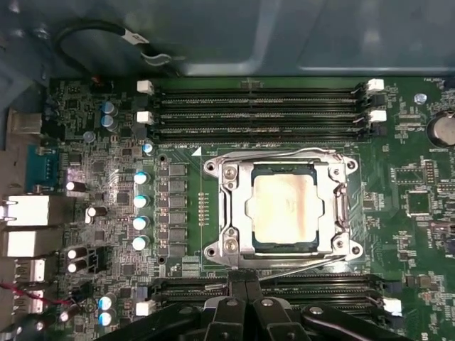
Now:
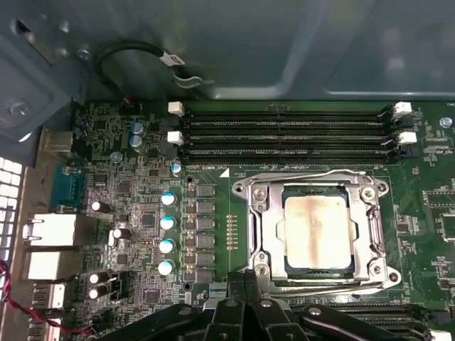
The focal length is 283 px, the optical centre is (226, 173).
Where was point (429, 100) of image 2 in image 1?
[406, 75]
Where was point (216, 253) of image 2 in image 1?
[188, 229]
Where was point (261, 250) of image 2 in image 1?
[230, 226]
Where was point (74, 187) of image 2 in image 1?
[48, 167]
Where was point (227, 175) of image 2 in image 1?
[199, 154]
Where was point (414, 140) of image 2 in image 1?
[384, 118]
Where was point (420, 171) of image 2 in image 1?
[390, 148]
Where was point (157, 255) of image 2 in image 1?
[132, 231]
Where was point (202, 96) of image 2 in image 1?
[174, 72]
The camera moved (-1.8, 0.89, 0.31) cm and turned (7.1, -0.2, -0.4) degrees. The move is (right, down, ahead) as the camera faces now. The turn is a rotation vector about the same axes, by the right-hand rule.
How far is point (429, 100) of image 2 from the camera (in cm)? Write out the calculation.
Same point in image 1: (406, 75)
Lens distortion: small
Corrected for the turn = (406, 75) rotated by (-7.1, 0.2, 0.4) degrees = (402, 114)
Shift in x = 402 - 429 = -27 px
Pixels from centre = 402 - 226 = 176 px
Depth = (focal length × move right - pixels from centre × move ahead) / shift = (283 × (-1.8) - 176 × 0.31) / (-27) = (-509.4 - 54.56) / (-27) = -563.96 / (-27) = 20.9 cm
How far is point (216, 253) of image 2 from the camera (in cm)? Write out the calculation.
Same point in image 1: (188, 229)
Lens distortion: small
Corrected for the turn = (188, 229) rotated by (-7.1, 0.2, 0.4) degrees = (187, 266)
Shift in x = 187 - 216 = -29 px
Pixels from centre = 187 - 226 = -39 px
Depth = (focal length × move right - pixels from centre × move ahead) / shift = (283 × (-1.8) - (-39) × 0.31) / (-29) = (-509.4 - (-12.09)) / (-29) = -497.31 / (-29) = 17.1 cm
